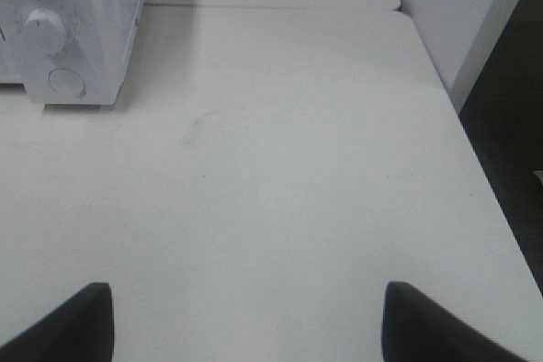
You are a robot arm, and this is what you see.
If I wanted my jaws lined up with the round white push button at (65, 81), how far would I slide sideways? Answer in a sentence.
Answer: The left/right displacement of the round white push button at (65, 81) relative to the tool tip is 7.3 inches to the left.
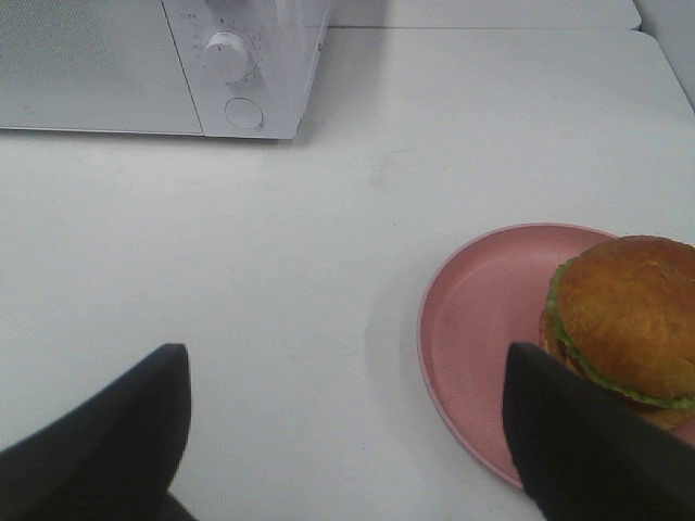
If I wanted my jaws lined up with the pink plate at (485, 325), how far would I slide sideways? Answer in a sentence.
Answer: The left/right displacement of the pink plate at (485, 325) relative to the tool tip is 4.2 inches to the right.
